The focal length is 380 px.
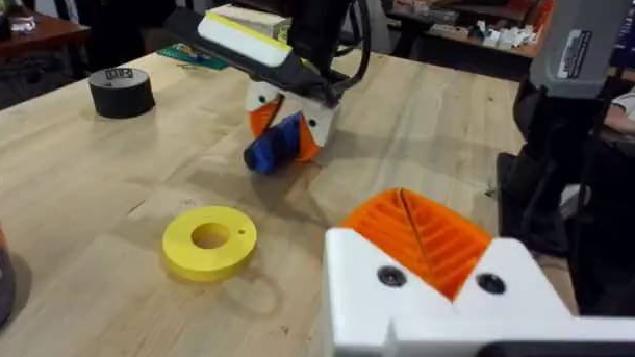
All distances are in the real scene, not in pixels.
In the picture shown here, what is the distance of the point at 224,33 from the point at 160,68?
463mm

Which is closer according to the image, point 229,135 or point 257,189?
point 257,189

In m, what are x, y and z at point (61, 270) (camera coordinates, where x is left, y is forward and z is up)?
(0.228, 0.332, -0.082)

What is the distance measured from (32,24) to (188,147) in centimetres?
105.7

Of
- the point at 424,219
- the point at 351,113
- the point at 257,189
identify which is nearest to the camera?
the point at 424,219

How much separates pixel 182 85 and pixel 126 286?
1.454ft

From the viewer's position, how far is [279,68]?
0.331m

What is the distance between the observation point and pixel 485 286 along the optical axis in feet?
0.380

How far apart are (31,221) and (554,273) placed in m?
0.532

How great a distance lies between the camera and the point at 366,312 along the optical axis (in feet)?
0.334

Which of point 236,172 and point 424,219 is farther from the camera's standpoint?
point 236,172

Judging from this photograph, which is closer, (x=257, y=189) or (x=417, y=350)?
(x=417, y=350)

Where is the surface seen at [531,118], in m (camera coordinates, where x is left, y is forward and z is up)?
(-0.230, 0.414, 0.065)

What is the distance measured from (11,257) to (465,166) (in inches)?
21.43

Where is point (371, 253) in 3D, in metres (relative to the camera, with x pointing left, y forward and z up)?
(-0.017, 0.123, -0.024)

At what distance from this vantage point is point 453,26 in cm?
177.2

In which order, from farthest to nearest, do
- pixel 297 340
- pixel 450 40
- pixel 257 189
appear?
pixel 450 40 → pixel 257 189 → pixel 297 340

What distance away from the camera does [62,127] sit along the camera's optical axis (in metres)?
0.524

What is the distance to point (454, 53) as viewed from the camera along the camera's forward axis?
179.1 centimetres

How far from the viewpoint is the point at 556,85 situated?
1.268 feet

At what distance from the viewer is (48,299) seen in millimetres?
307

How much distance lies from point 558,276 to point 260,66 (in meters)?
0.358

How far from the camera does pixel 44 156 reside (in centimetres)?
46.3
